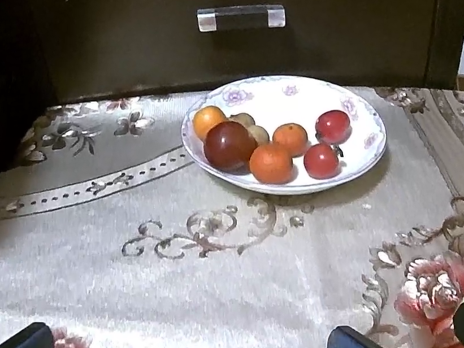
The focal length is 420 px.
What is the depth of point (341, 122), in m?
0.352
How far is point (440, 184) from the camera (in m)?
0.318
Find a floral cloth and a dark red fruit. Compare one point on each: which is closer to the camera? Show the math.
Floral cloth: pixel (186, 269), depth ≈ 29.2 cm
Dark red fruit: pixel (229, 145), depth ≈ 32.4 cm
Compare the depths: 29.2 < 32.4
Closer to the camera: floral cloth
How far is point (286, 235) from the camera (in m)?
0.305
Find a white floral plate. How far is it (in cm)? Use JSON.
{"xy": [365, 115], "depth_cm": 35.6}
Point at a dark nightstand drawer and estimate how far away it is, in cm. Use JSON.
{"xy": [242, 8], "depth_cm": 38.5}
